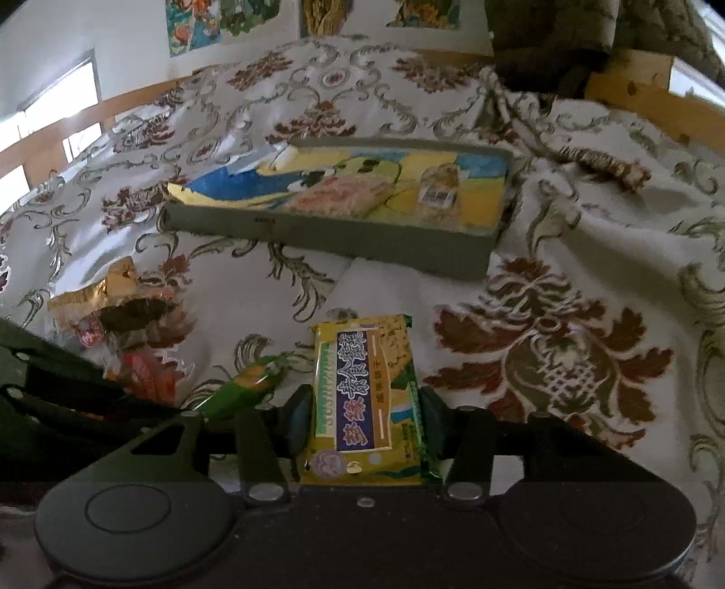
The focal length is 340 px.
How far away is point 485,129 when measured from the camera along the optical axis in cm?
45.6

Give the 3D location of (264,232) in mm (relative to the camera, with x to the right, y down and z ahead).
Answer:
(-91, -72, 287)

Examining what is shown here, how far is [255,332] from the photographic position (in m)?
0.223

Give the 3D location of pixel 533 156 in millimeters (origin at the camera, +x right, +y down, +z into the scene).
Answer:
(248, -234, 423)

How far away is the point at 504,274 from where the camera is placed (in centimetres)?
24.3

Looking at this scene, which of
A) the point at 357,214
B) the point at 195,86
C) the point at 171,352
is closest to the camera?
the point at 171,352

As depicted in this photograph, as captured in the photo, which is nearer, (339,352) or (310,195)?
(339,352)

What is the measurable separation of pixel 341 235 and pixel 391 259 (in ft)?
0.141

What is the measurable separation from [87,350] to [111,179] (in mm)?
389

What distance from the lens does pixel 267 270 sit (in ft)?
0.882

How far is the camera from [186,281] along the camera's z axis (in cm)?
27.2

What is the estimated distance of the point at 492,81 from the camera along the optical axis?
60.9 cm

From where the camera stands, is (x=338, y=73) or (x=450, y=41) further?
(x=450, y=41)

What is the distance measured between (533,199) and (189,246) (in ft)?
1.104

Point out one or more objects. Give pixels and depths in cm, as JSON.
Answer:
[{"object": "flat yellow biscuit packet", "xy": [367, 399], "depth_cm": 13.6}, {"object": "green stick", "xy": [254, 378], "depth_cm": 17.5}, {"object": "tray", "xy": [326, 236], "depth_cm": 26.2}]

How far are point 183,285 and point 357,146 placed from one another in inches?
12.98

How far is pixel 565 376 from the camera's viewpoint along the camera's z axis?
16.4 cm

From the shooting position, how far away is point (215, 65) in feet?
2.847
